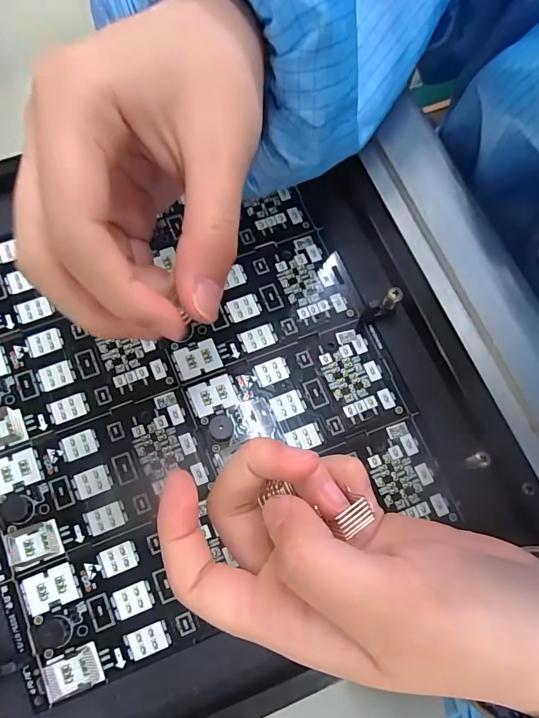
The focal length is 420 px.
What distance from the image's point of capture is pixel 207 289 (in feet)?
0.454

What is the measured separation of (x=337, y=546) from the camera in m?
0.102

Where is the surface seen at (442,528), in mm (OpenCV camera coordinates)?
(62, 63, 144)

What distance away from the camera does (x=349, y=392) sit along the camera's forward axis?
0.696ft

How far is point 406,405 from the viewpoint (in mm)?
212

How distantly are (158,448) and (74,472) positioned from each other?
4.1cm

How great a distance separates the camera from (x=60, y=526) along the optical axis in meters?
0.175

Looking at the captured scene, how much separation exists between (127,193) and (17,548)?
6.08 inches

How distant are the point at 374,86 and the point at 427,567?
0.205m

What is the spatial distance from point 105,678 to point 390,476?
0.507 ft

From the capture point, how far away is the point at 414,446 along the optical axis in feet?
0.665

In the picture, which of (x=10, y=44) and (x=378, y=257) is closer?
(x=378, y=257)

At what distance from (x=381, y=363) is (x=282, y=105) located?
0.378 feet

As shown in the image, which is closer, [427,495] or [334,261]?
[427,495]

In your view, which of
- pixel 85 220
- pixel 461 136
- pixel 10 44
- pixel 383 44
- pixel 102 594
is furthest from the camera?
pixel 10 44

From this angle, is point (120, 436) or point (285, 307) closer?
point (120, 436)

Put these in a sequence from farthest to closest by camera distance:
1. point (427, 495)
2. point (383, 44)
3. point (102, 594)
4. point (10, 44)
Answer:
1. point (10, 44)
2. point (383, 44)
3. point (427, 495)
4. point (102, 594)

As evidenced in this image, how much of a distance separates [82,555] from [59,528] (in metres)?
0.017

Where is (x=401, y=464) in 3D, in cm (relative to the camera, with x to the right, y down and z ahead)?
(6.3, 5.4, 19.8)

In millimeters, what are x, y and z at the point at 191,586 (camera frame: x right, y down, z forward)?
(-24, 71, 117)

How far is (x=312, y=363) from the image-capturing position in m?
0.217

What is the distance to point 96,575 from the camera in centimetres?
16.7

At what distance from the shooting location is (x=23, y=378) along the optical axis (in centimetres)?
20.3
